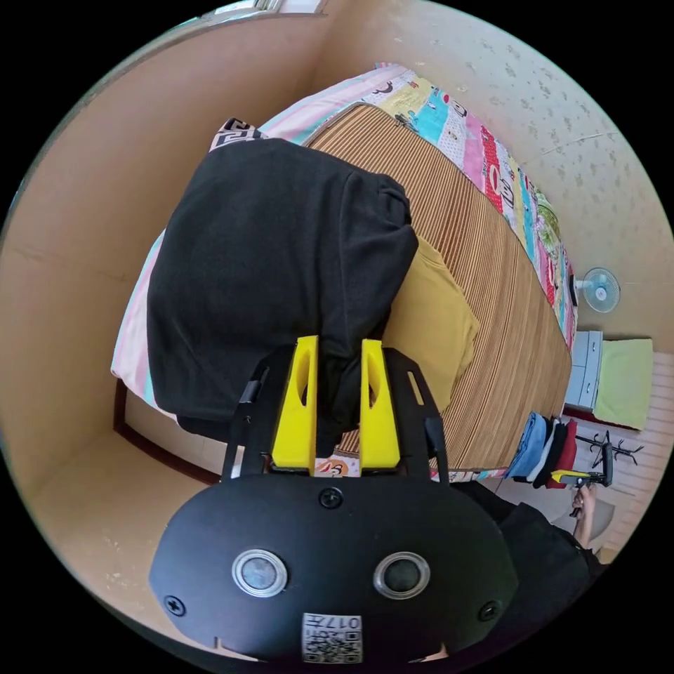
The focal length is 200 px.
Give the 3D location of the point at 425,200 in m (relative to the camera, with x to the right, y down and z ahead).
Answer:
(0.204, -0.348, 0.376)

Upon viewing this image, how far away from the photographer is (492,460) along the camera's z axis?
0.560m

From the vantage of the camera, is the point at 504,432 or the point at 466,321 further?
the point at 504,432

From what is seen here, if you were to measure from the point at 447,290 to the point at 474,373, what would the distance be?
0.256m

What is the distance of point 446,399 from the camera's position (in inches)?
14.68

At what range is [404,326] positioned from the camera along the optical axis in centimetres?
31.8

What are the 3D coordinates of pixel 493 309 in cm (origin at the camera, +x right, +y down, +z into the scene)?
(44.9, -10.6, 47.4)

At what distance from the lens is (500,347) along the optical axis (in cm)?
50.0

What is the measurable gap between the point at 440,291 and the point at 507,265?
437mm

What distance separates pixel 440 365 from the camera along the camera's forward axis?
13.82 inches

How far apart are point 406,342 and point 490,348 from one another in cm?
36.1

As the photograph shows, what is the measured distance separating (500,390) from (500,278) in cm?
36.3

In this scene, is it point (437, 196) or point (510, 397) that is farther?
point (510, 397)

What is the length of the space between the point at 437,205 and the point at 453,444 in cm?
63.5

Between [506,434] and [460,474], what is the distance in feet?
0.993

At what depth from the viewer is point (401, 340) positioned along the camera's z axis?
1.042 feet

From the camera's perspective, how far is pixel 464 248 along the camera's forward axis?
0.421 metres

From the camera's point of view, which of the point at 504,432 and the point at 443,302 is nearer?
the point at 443,302

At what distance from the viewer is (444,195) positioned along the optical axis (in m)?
0.394

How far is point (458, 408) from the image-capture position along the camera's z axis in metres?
0.452

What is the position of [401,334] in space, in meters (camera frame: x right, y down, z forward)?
(0.101, -0.018, 0.317)
